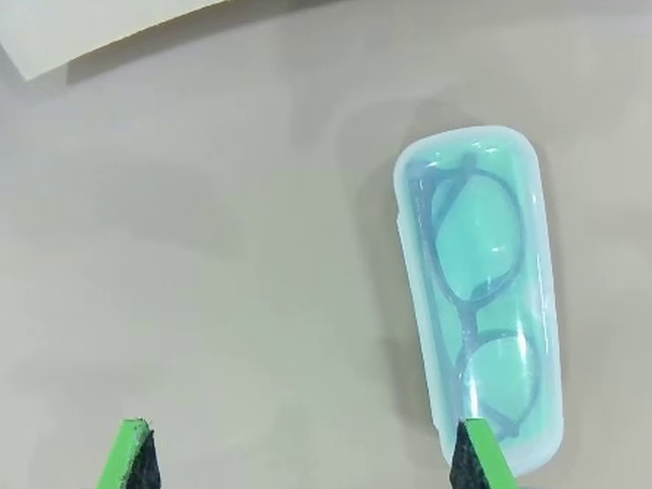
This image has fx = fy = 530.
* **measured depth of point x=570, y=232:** 23 centimeters
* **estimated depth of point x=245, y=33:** 23 centimeters
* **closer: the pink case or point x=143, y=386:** not visible
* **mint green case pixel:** x=477, y=295
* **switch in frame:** no
